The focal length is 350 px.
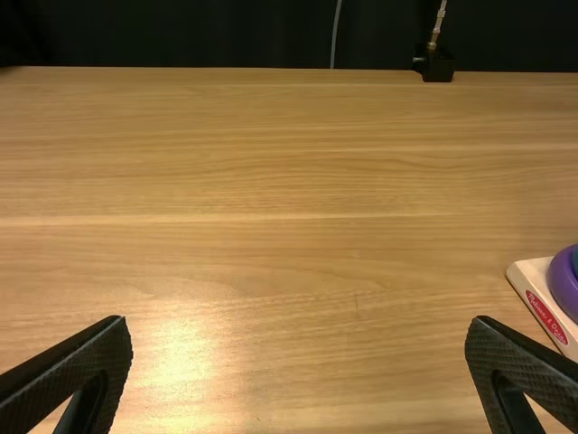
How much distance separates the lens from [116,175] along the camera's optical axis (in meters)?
0.35

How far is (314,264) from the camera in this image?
0.27 meters

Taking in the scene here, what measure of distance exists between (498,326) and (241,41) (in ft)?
2.03

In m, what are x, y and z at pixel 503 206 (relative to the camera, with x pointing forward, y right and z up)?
(0.333, 0.201, 0.008)

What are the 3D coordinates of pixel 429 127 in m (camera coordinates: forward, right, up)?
(0.443, 0.173, 0.110)

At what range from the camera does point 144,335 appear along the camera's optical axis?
0.739 ft

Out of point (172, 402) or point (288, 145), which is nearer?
point (172, 402)

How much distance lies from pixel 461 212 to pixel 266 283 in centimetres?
19.5

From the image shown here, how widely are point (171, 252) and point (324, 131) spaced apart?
0.24 metres

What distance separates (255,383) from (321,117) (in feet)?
1.12

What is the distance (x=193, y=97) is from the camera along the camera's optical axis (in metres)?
0.48

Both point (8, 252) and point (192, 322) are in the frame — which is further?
point (8, 252)

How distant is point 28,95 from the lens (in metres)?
0.47

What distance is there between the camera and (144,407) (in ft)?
0.64

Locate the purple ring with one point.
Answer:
(564, 282)

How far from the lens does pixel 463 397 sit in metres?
0.20

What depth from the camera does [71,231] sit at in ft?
0.96

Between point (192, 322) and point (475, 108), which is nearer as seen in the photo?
point (192, 322)
